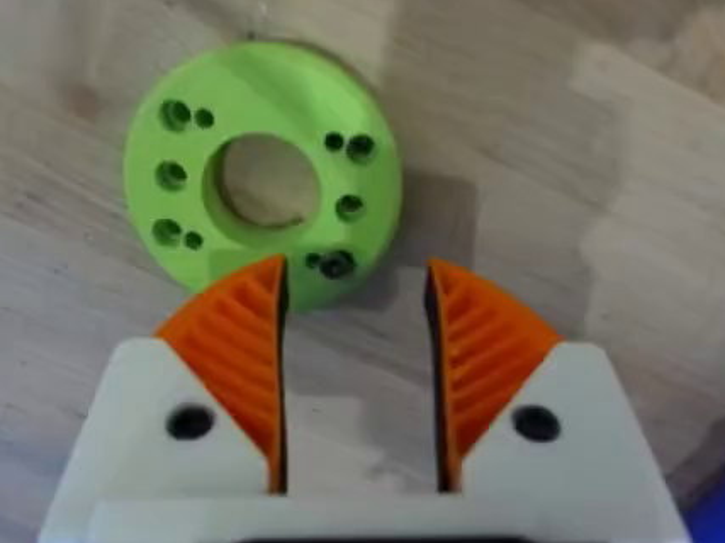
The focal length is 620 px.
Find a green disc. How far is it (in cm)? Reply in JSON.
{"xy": [258, 87], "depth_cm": 18.7}
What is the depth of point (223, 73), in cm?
18.7
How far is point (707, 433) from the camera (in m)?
0.250
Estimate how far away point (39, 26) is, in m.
0.202
